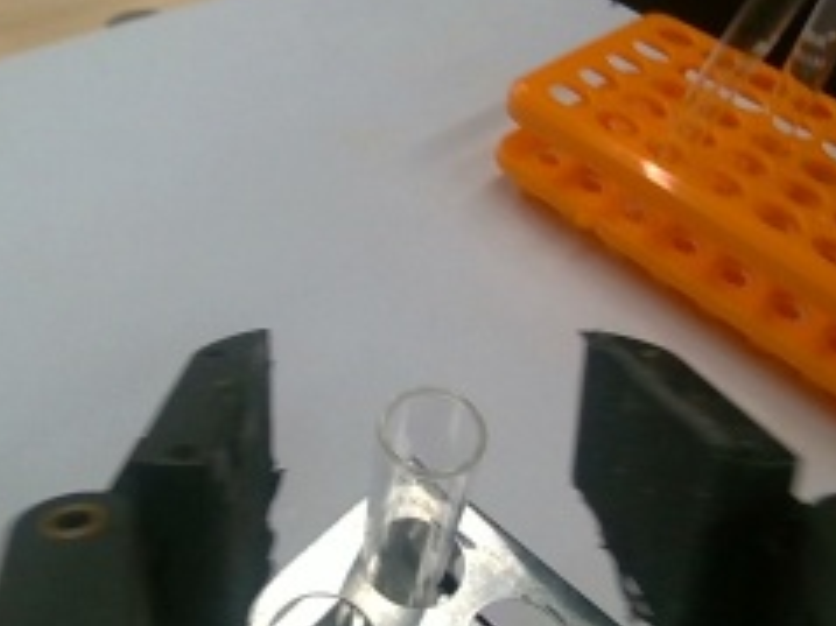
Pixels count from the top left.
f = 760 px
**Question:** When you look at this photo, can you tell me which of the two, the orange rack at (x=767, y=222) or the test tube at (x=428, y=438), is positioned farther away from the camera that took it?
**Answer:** The orange rack is further away.

